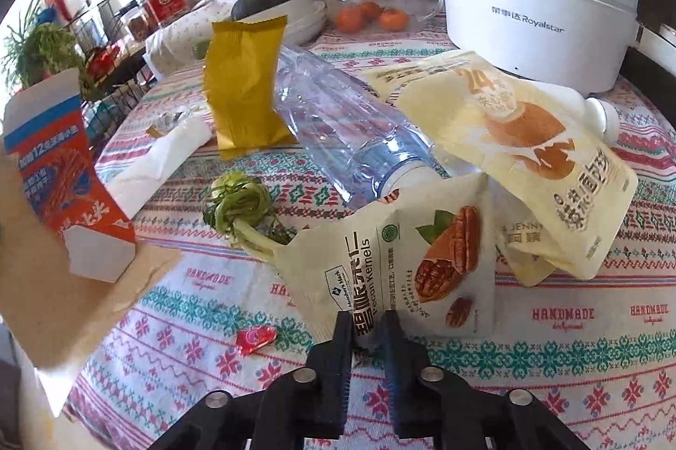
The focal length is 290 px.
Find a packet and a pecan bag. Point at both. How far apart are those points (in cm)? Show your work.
Packet: pixel (488, 117), depth ≈ 12.7 cm
Pecan bag: pixel (416, 252), depth ≈ 11.6 cm
Difference in the image plane ≈ 8.0 cm
Depth difference = 12.7 - 11.6 = 1.1 cm
Total distance = sqrt(difference in the image plane^2 + depth difference^2) = sqrt(8.0^2 + 1.1^2) = 8.1 cm
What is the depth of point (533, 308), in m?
0.129
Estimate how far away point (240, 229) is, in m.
0.160
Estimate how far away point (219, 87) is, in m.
0.158
